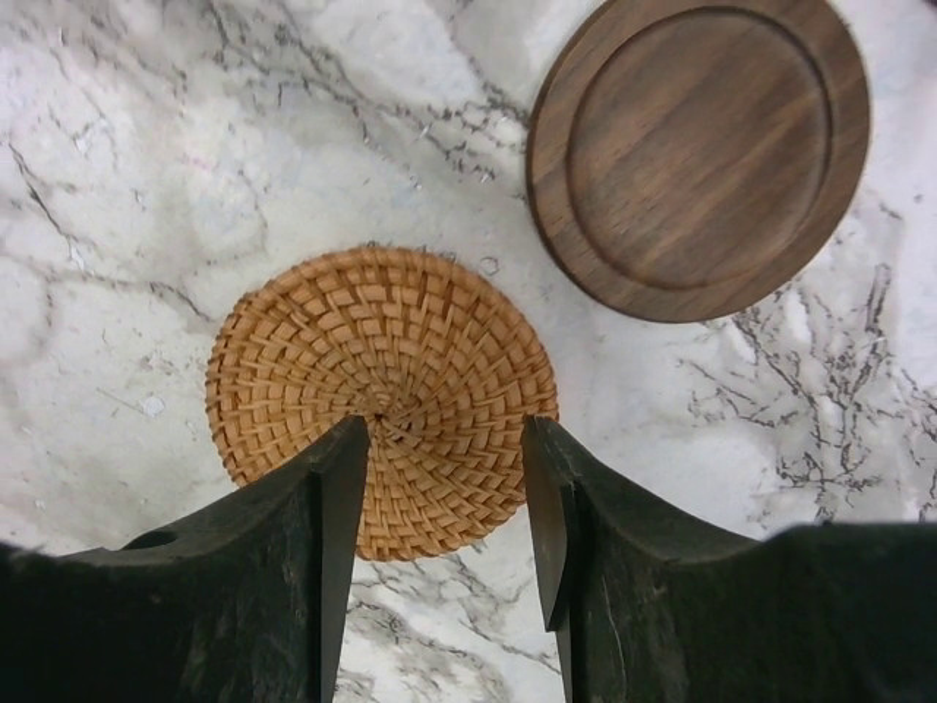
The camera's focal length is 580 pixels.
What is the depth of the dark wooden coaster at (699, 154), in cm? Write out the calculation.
True span ≈ 9.0 cm
Opposite edges: (526, 161), (865, 161)
Span in the image = 865 − 526 = 339 px
Distance = focal length × true span / span in the image = 580 × 9.0 / 339 = 15.4 cm
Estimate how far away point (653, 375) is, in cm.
17.9
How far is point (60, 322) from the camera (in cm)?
16.9
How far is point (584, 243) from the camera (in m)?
0.157
